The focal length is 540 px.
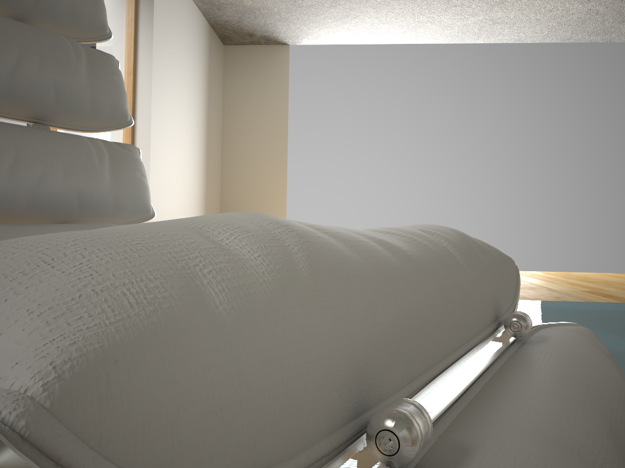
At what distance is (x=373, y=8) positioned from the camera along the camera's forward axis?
498cm

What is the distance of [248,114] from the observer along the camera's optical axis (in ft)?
19.7

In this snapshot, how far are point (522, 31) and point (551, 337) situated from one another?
5.73 metres

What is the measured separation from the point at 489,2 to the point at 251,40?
8.16ft

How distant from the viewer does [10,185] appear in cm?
62

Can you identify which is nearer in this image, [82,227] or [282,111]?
[82,227]

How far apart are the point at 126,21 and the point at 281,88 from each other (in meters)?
2.38

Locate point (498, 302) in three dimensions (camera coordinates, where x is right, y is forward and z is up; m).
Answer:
(0.16, 0.46, -0.07)

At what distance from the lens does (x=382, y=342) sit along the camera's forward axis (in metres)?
0.24

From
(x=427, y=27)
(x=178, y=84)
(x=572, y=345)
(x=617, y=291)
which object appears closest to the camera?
(x=572, y=345)

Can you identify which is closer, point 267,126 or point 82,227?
point 82,227

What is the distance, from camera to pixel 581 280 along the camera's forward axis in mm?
4665

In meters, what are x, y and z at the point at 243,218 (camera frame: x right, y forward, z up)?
(-0.03, 0.22, 0.00)

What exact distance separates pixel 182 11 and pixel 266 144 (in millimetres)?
1793

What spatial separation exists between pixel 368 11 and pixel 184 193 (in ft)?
7.88

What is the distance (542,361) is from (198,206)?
4.95 m

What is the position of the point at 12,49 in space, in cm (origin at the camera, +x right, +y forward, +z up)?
(-38, 68, 21)

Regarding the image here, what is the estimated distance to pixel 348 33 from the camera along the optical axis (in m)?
5.63

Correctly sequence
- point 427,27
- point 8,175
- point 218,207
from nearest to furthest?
point 8,175 → point 427,27 → point 218,207

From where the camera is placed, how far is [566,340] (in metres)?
0.46

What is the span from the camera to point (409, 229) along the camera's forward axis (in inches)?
16.0

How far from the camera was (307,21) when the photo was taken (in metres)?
5.31

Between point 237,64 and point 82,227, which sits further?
point 237,64
